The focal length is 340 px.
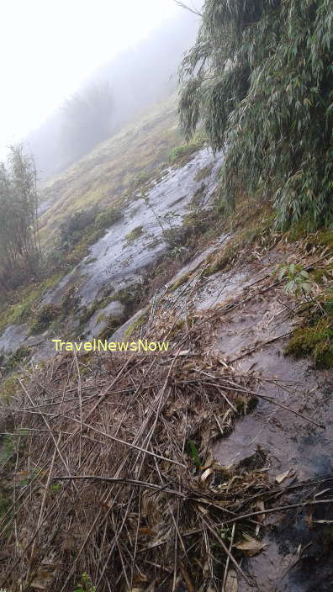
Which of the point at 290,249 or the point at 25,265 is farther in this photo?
the point at 25,265

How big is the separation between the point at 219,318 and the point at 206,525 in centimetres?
181

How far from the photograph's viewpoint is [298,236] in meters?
3.51

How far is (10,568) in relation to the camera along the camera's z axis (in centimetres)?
219

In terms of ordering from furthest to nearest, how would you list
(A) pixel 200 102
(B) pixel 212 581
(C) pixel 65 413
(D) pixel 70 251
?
(D) pixel 70 251
(A) pixel 200 102
(C) pixel 65 413
(B) pixel 212 581

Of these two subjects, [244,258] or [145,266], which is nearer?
[244,258]

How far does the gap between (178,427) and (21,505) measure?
4.70ft

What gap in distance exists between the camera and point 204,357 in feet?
9.15

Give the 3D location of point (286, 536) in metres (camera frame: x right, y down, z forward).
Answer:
(0.55, 1.11, 1.58)

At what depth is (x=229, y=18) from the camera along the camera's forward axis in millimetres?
3943

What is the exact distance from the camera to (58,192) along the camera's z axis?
22672 millimetres

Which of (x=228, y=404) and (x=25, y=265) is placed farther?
(x=25, y=265)

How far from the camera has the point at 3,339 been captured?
7727mm

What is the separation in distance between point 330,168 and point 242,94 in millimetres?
2103

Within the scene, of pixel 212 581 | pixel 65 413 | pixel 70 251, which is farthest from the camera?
pixel 70 251

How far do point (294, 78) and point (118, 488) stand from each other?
3.56 meters

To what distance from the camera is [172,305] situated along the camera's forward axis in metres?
4.23

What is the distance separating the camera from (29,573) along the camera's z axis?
207 cm

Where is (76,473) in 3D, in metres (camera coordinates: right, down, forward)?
(-0.63, 1.23, 2.38)

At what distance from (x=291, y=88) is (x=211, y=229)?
323cm

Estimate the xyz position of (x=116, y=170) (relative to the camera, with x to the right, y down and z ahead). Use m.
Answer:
(-2.77, -6.96, 18.98)

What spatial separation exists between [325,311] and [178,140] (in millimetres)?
15949

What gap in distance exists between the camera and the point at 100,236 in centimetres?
951
